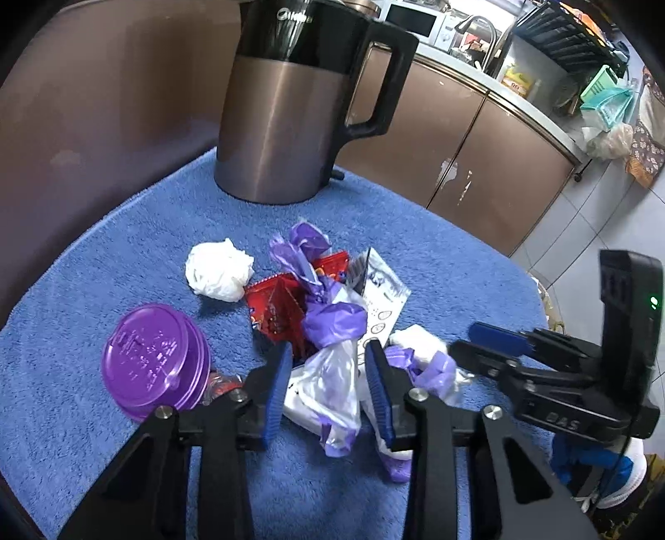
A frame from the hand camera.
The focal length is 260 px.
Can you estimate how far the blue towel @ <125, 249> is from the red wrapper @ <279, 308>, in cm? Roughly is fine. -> 18 cm
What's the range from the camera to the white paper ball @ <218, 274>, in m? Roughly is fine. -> 0.17 m
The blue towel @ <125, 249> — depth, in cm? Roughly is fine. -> 19 cm
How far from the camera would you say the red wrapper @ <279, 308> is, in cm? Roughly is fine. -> 14 cm
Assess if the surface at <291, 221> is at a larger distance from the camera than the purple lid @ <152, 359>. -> yes
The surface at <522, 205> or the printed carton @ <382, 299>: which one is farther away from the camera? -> the surface at <522, 205>
